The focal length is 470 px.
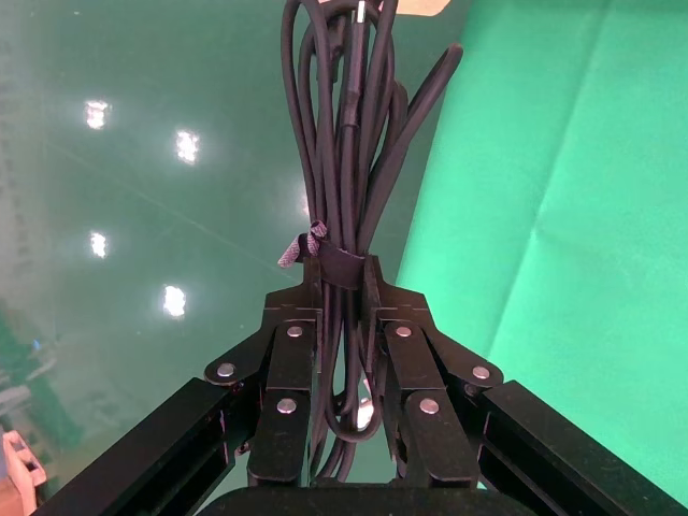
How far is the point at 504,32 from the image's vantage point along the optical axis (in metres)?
0.405

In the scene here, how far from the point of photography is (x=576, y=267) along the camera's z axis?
0.414 meters

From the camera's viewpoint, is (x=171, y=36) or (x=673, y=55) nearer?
(x=673, y=55)

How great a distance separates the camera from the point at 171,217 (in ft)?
2.391

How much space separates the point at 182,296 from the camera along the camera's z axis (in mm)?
757

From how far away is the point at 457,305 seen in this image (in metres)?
0.482

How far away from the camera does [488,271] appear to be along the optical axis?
457 millimetres

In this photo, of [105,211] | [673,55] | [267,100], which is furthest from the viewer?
[105,211]

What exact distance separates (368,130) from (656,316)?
354 mm

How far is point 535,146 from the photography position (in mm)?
411

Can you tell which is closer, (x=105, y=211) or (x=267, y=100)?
(x=267, y=100)

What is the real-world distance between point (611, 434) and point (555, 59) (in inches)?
12.90

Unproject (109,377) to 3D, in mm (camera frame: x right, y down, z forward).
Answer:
(-513, 262, 985)

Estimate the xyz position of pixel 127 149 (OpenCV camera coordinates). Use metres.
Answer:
(-0.362, -0.181, 0.760)

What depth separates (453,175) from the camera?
1.497ft

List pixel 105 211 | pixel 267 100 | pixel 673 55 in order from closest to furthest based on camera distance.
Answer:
pixel 673 55 < pixel 267 100 < pixel 105 211

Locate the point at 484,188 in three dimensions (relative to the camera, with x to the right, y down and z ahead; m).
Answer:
(0.129, -0.064, 0.443)

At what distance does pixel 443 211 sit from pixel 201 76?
0.381 metres

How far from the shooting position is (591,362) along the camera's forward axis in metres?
0.423

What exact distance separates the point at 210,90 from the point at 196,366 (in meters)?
0.445

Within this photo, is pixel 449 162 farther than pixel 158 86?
No

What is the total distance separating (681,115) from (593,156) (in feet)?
0.197

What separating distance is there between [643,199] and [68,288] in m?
1.065
